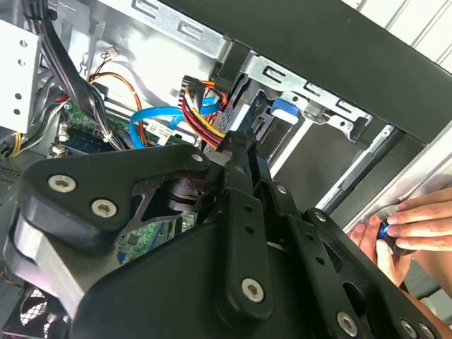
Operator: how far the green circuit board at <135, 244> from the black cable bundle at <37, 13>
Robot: 14in
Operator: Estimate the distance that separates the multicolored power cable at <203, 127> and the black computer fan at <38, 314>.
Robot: 13in
